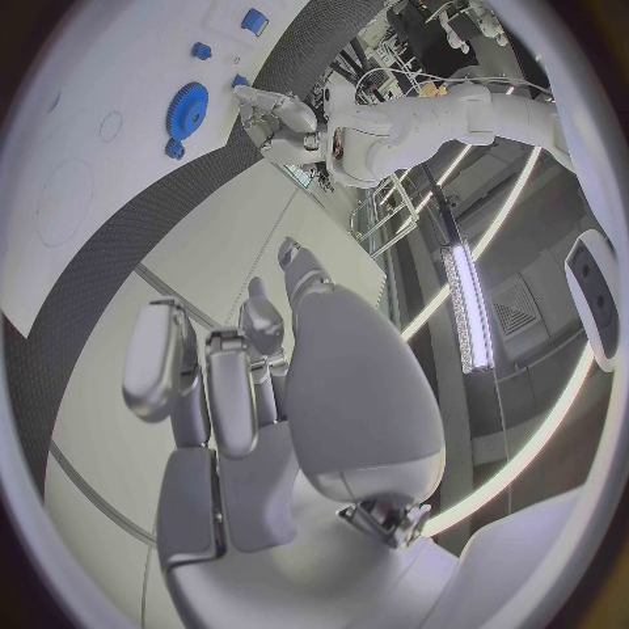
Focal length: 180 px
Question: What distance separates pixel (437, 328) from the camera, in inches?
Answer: 86.4 inches.

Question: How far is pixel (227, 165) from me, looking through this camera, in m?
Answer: 0.359 metres.

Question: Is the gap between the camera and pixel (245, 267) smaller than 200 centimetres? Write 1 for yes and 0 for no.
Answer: 1

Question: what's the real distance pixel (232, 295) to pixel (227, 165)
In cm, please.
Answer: 84.9 centimetres.

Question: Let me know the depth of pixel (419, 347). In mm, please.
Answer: 2214 millimetres.

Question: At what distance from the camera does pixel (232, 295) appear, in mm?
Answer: 1126 millimetres.

